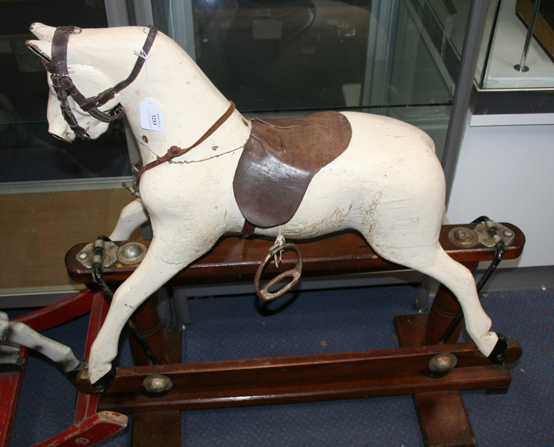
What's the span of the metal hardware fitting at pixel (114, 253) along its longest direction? 0.5 feet
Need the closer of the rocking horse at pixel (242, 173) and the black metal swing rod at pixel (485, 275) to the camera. the rocking horse
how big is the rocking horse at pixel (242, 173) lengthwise 3.1 feet
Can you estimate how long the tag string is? 0.3 feet
